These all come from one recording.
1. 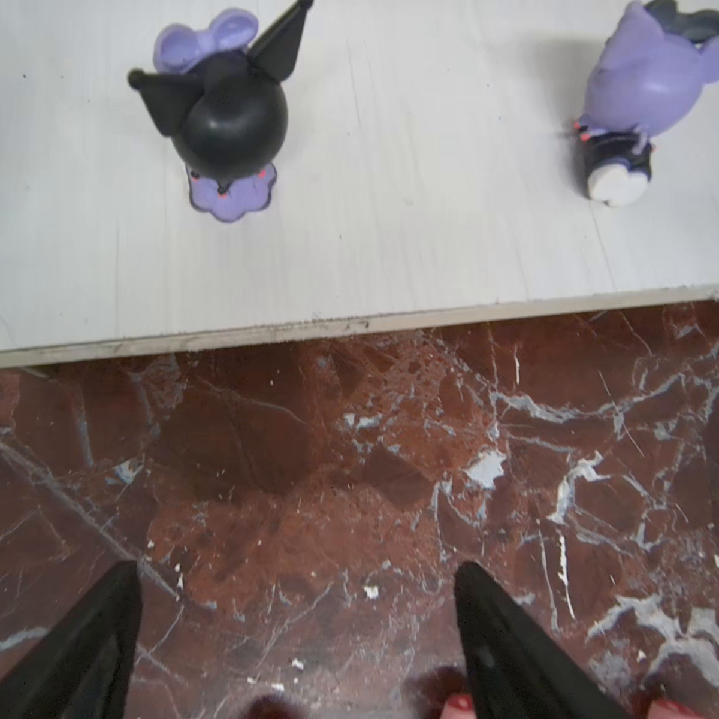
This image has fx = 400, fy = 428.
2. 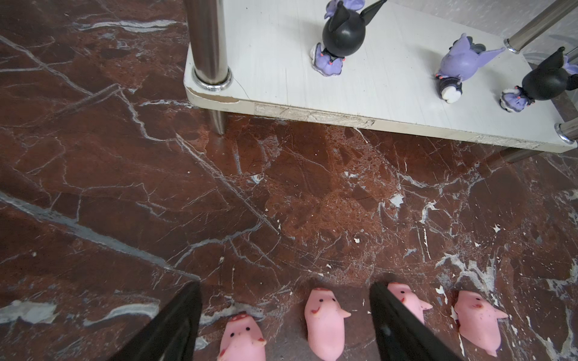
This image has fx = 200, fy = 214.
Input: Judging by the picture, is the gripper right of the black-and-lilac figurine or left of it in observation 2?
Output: left
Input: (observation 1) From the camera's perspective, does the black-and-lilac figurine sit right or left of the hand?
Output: left
